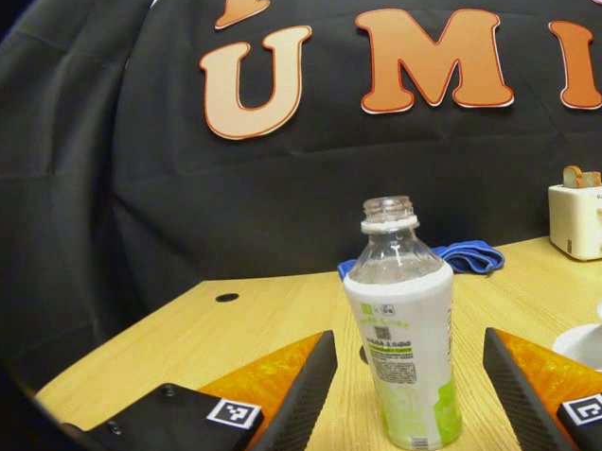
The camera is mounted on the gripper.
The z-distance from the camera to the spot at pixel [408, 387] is 14 cm.
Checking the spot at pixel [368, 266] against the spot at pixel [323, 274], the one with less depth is the spot at pixel [368, 266].
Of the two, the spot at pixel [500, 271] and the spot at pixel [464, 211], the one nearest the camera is the spot at pixel [500, 271].
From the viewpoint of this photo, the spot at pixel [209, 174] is 69 cm away.
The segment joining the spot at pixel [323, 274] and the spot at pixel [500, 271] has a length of 38 cm.
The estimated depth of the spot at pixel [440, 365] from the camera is 14 cm.
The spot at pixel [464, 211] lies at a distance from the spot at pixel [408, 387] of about 55 cm.
